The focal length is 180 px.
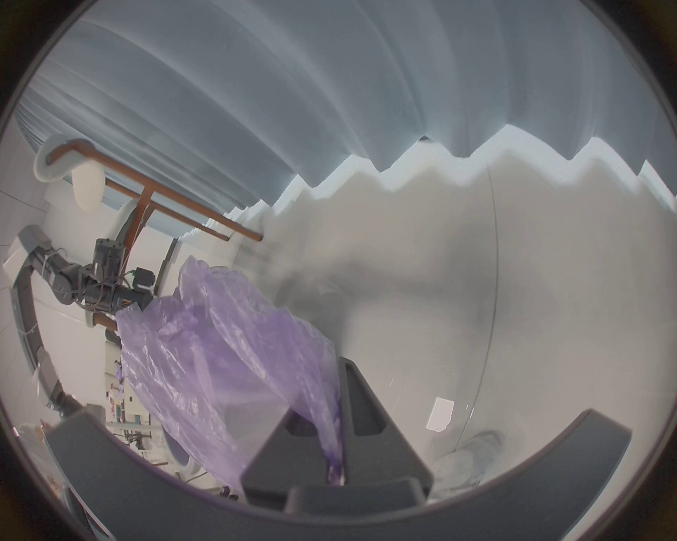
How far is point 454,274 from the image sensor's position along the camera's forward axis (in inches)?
9.01

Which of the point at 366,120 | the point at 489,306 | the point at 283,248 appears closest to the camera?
the point at 489,306

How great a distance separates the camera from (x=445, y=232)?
25.5 centimetres

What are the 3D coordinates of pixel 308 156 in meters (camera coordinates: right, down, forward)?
(-0.071, -0.280, 0.398)

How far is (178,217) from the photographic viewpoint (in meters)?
0.614

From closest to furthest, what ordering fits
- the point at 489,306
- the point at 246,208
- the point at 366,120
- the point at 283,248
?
the point at 489,306 → the point at 366,120 → the point at 283,248 → the point at 246,208

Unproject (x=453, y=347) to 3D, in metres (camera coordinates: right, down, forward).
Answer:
(0.149, 0.097, 0.202)

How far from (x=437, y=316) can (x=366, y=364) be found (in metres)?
0.129

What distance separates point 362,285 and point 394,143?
0.898 feet

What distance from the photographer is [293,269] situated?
17.49 inches

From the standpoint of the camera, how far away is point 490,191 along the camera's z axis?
0.728ft

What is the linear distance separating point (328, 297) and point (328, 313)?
0.031 meters

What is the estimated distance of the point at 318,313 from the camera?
35.4 centimetres

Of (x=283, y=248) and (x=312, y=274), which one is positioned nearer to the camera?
(x=312, y=274)

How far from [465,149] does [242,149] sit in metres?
0.535

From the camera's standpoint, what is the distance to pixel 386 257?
303 mm

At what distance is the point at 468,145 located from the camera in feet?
0.775

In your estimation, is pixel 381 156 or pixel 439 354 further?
pixel 381 156

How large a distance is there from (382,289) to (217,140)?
1.810 ft

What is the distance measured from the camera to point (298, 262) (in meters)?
0.439

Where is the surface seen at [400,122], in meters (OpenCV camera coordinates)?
(0.111, -0.264, 0.260)

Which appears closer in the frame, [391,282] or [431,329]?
[431,329]

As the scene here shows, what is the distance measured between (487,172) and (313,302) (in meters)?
0.405
